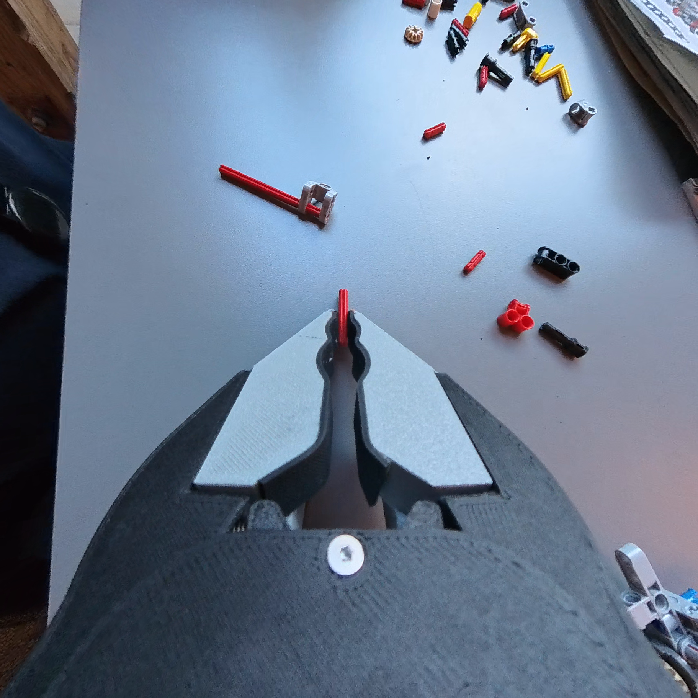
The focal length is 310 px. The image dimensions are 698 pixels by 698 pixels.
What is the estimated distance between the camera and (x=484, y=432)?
0.253 ft

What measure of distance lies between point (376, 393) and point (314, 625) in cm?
5.3

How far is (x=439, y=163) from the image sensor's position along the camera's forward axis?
0.607 ft

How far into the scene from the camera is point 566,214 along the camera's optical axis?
0.188 metres

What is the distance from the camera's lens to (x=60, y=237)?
16.4 centimetres

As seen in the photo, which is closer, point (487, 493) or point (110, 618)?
point (110, 618)

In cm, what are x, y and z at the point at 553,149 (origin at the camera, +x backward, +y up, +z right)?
(-19.9, 13.0, 13.3)

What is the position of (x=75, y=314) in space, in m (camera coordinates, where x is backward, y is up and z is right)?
(-0.139, 0.016, -0.125)

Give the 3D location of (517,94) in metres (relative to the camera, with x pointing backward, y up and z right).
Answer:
(-0.206, 0.173, 0.114)

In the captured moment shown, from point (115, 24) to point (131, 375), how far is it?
0.214 metres

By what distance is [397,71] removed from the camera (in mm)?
197

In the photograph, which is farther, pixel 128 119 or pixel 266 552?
pixel 128 119

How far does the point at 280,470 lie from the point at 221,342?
9.5 cm

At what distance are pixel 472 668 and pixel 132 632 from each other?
0.045 m

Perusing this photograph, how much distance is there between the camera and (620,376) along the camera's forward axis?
0.167 m

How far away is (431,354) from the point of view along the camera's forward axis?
6.19 inches

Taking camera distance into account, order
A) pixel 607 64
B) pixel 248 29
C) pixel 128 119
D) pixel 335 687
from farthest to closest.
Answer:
pixel 607 64, pixel 248 29, pixel 128 119, pixel 335 687

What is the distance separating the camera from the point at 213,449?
0.071m

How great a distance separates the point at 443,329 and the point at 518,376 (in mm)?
45

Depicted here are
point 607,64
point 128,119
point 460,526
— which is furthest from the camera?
point 607,64

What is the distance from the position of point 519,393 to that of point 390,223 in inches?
4.45

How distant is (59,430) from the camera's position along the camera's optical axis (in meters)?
0.128

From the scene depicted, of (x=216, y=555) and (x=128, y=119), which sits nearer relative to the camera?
(x=216, y=555)
